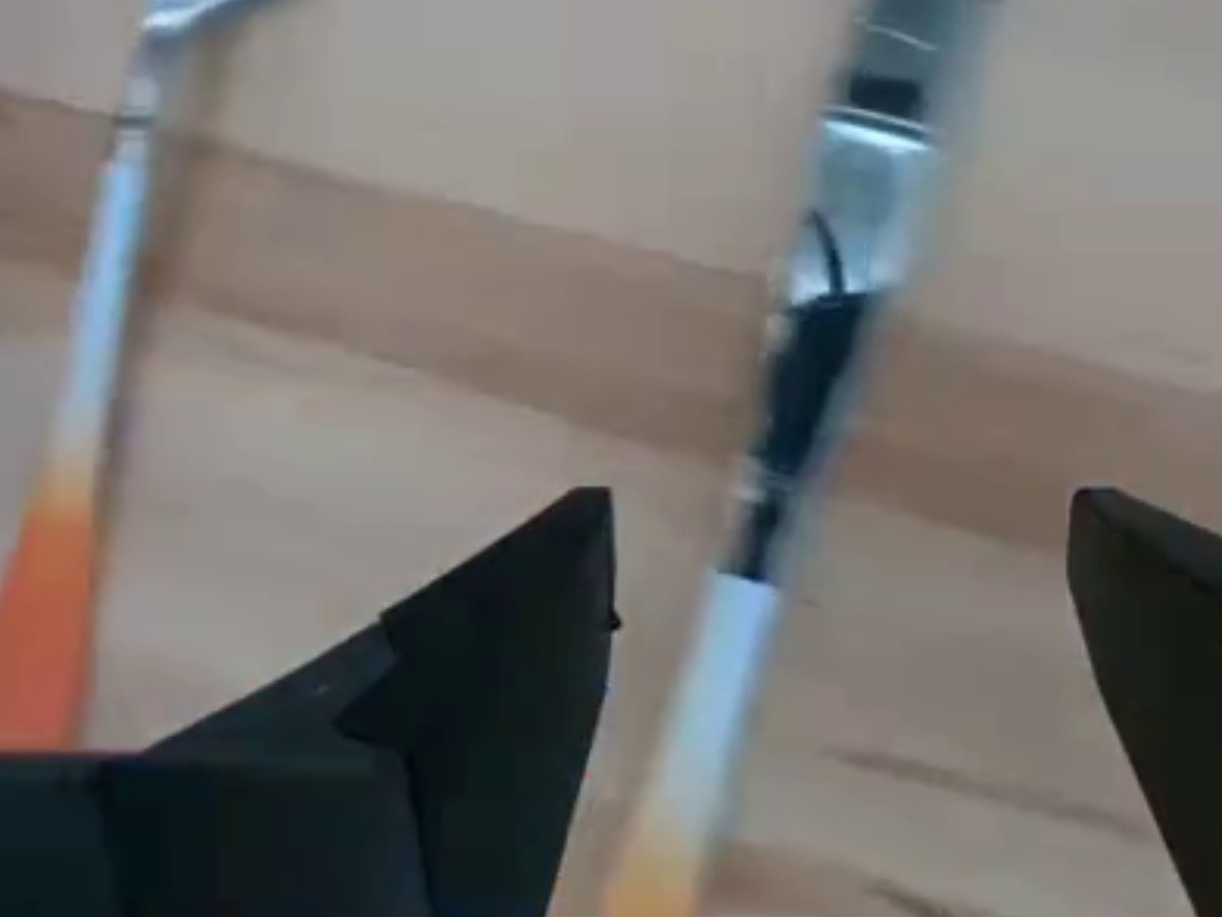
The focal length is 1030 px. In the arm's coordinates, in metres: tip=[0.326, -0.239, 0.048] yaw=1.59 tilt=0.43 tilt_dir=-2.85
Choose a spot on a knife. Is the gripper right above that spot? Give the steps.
Knife: at (880, 138)
Where the gripper would land: (870, 502)
Gap right in the image ≈ 0.002 m
Gap up in the image ≈ 0.058 m
Image right, in the arm's axes = (cos(yaw), sin(yaw)) = (cos(1.59), sin(1.59)) = (-0.019, 1.000)
Image up, in the arm's axes = (-sin(yaw), cos(yaw)) = (-1.000, -0.019)
Move = gap right * image right + gap up * image up = 0.002 * (-0.019, 1.000) + 0.058 * (-1.000, -0.019) = (-0.058, 0.001) m
Goal = tip + move = (0.326, -0.239) + (-0.058, 0.001) = (0.268, -0.238) m
Distance to move = sqrt((-0.058)^2 + 0.001^2) = 0.058 m
Lined up (within 0.02 m)? 0.058 >= 0.02, so no
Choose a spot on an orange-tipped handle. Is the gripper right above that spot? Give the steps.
Orange-tipped handle: at (14, 715)
Where the gripper would land: (870, 502)
Gap right in the image ≈ -0.150 m
Gap up in the image ≈ -0.039 m
Image right, in the arm's axes = (cos(yaw), sin(yaw)) = (cos(1.59), sin(1.59)) = (-0.019, 1.000)
Image up, in the arm's axes = (-sin(yaw), cos(yaw)) = (-1.000, -0.019)
Move = gap right * image right + gap up * image up = -0.150 * (-0.019, 1.000) + (-0.039) * (-1.000, -0.019) = (0.042, -0.149) m
Goal = tip + move = (0.326, -0.239) + (0.042, -0.149) = (0.368, -0.388) m
Distance to move = sqrt(0.042^2 + (-0.149)^2) = 0.155 m
Lined up (within 0.02 m)? 0.155 >= 0.02, so no
